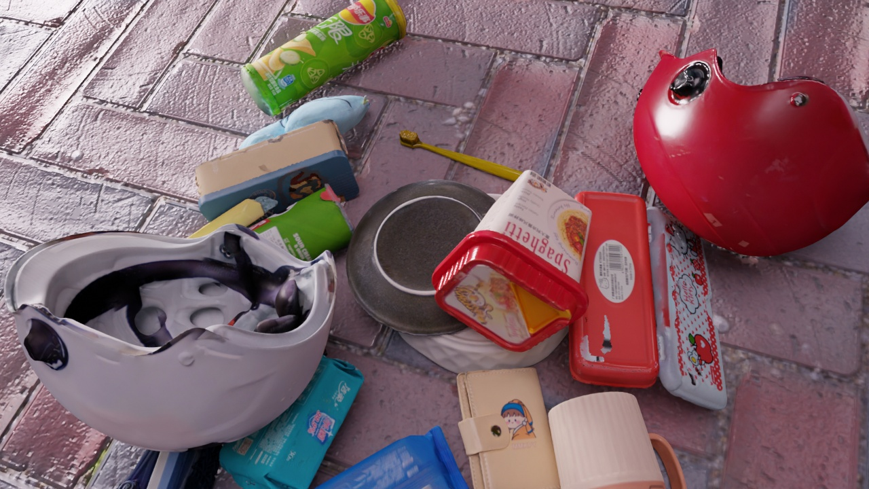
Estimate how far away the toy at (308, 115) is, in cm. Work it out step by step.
Edge pixels: (239, 148), (368, 100)
Physical size ≈ 16.5 cm
Apparent size = √((368 − 239)² + (148 − 100)²) = 138 px
Focal length ≈ 620 px
Distance from the camera = focal length × physical size ÷ apparent size = 620 × 16.5 ÷ 138 = 74.1 cm
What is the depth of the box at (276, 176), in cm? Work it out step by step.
Edge pixels: (198, 204), (347, 156)
Physical size ≈ 17.8 cm
Apparent size = √((347 − 198)² + (204 − 156)²) = 157 px
Distance from the camera = focal length × physical size ÷ apparent size = 620 × 17.8 ÷ 157 = 70.3 cm
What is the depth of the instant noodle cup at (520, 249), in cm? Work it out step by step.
Edge pixels: (582, 203), (471, 328)
Physical size ≈ 14.9 cm
Apparent size = √((582 − 471)² + (328 − 203)²) = 167 px
Distance from the camera = focal length × physical size ÷ apparent size = 620 × 14.9 ÷ 167 = 55.3 cm
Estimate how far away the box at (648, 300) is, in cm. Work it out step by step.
Edge pixels: (637, 196), (637, 388)
Physical size ≈ 18.0 cm
Apparent size = 388 − 196 = 192 px
Distance from the camera = focal length × physical size ÷ apparent size = 620 × 18.0 ÷ 192 = 58.1 cm
